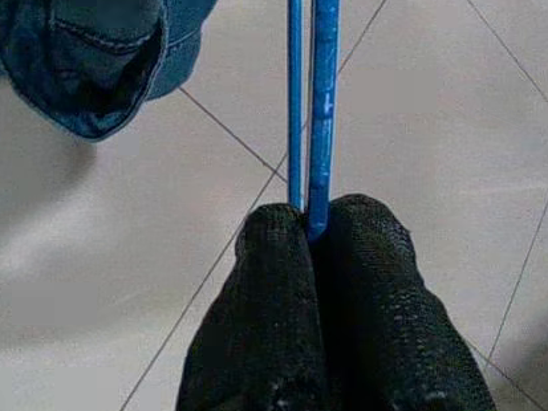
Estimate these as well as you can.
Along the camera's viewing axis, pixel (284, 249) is 0.07 m out.
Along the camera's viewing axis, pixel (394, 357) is 0.06 m out.
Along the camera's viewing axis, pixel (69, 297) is 0.63 m out.
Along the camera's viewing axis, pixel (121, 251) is 0.66 m out.
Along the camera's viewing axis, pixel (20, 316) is 0.60 m out.
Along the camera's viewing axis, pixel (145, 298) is 0.67 m out.
